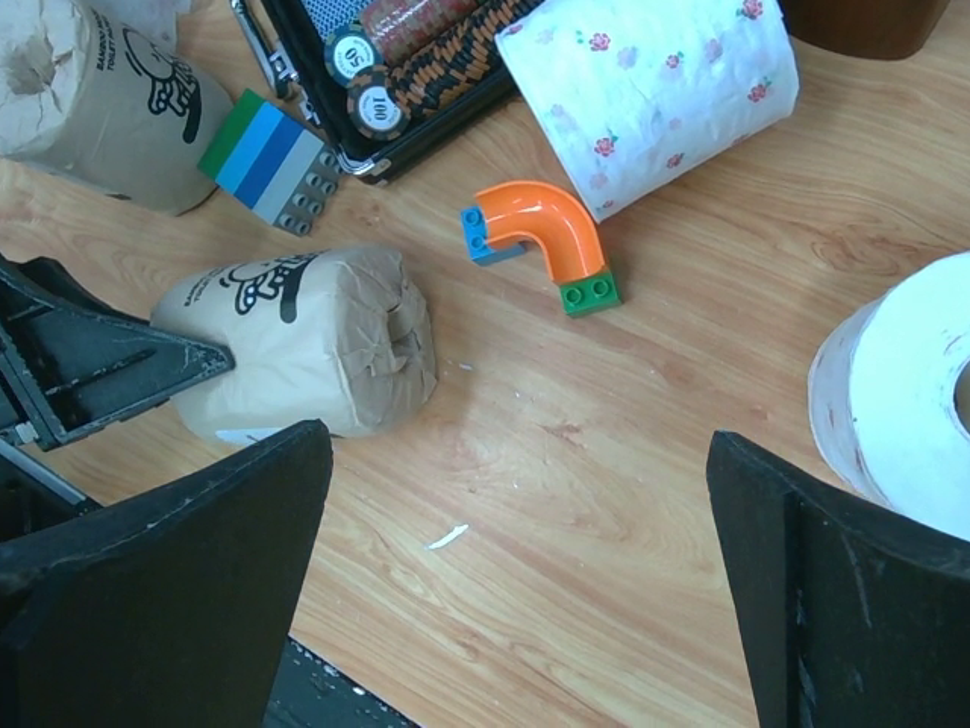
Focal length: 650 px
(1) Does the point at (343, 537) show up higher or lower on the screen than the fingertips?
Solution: Lower.
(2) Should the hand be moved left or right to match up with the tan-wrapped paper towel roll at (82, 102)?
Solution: Left.
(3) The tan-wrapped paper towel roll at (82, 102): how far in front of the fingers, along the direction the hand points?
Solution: 25.7 cm.
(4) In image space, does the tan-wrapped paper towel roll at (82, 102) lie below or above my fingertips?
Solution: Above.
